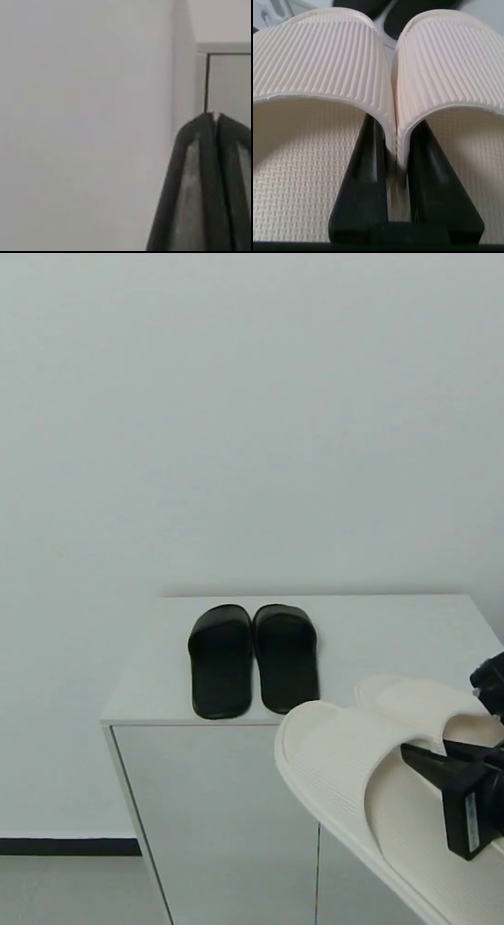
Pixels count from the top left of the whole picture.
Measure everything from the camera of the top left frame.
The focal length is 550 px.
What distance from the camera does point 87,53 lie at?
2.450 ft

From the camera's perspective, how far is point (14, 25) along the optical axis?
72.7 centimetres

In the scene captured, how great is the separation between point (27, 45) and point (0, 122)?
13.0cm

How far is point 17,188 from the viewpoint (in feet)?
2.862

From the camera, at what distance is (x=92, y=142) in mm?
823

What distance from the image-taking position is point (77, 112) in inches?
31.28

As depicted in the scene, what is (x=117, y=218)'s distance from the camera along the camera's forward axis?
35.84 inches

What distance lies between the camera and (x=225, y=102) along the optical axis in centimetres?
45.0

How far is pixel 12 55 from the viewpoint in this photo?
2.455ft

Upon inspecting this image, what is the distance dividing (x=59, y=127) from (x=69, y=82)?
77mm

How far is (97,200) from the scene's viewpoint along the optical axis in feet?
2.904

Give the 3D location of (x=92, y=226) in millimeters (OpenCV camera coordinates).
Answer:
(-57, 174, 920)

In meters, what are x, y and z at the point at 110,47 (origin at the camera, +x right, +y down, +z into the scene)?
(-0.020, -0.104, 0.740)

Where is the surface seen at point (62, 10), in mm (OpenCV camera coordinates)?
(-81, -147, 715)
